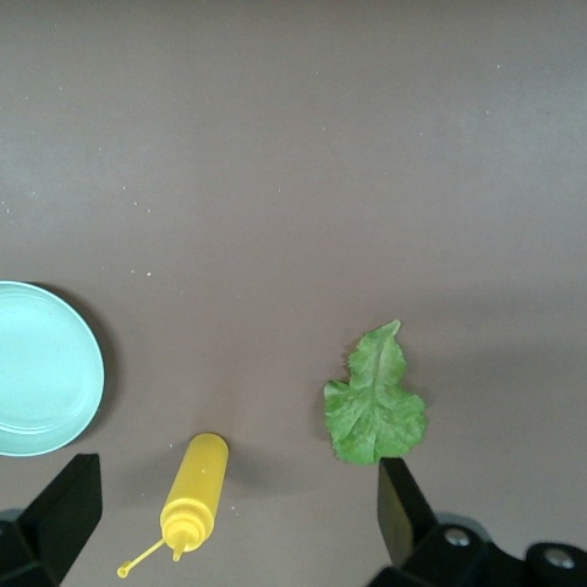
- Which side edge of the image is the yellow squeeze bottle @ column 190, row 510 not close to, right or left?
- right
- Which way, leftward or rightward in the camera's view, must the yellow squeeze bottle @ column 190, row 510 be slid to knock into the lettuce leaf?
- rightward
